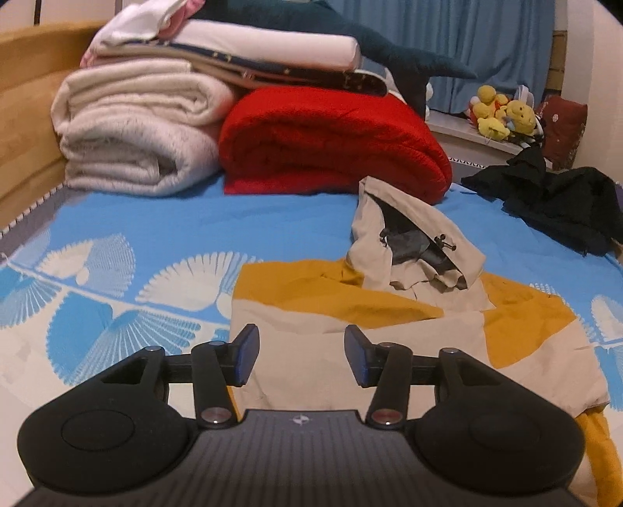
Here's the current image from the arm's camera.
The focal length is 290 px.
### Estimate the distance from the camera to the red blanket at (331, 136). Answer in a sentence.
That's 58.9 cm.

### What's the difference between how far the point at (336, 27) is and how far the jacket at (311, 354) is from the camera? Tell me briefly.
28.0 cm more distance.

### If you stretched a string from the jacket at (311, 354) straight to the point at (336, 27), how long would it be? Tell me briefly.
Somewhere around 80.7 cm.

### Please tell me the depth of the point at (516, 344) as seen from the camera. Answer in a sentence.
The camera is 33.2 cm from the point at (516, 344).

### I'd like the distance from the camera to the point at (270, 139). Tell me briefly.
Depth: 60.1 cm.

